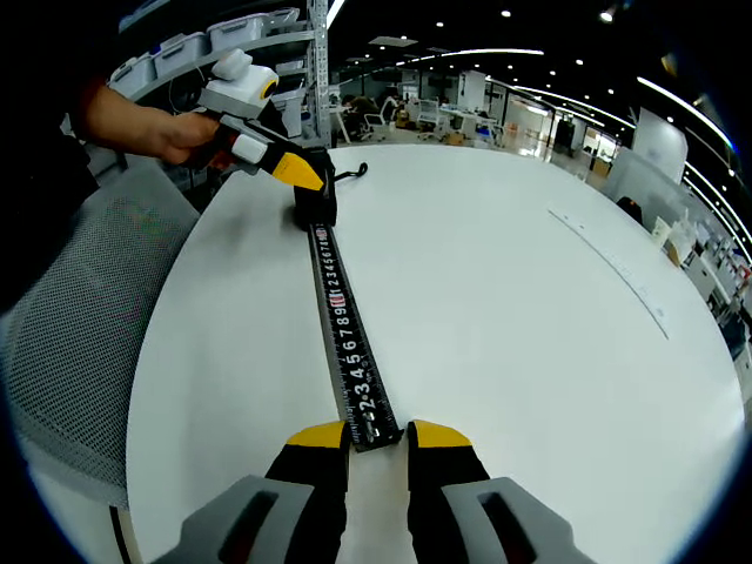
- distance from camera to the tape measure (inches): 4.2
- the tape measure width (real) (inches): 1.0
